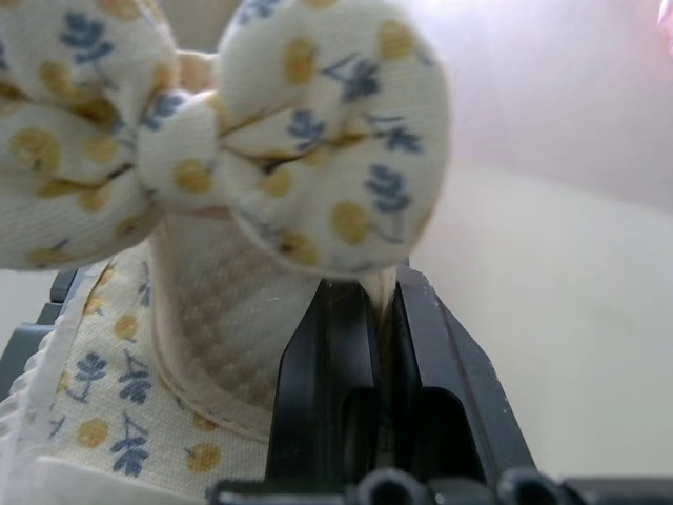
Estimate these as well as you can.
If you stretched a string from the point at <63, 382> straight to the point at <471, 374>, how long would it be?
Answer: Approx. 82mm.
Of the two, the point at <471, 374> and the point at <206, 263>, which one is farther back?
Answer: The point at <206, 263>.
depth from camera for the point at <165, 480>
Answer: Approx. 78mm.
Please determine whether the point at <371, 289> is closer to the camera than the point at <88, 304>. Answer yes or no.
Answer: Yes.
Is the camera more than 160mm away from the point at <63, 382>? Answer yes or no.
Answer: No.
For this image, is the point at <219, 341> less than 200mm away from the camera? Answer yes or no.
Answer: Yes.
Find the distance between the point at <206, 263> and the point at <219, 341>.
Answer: Approx. 18mm.
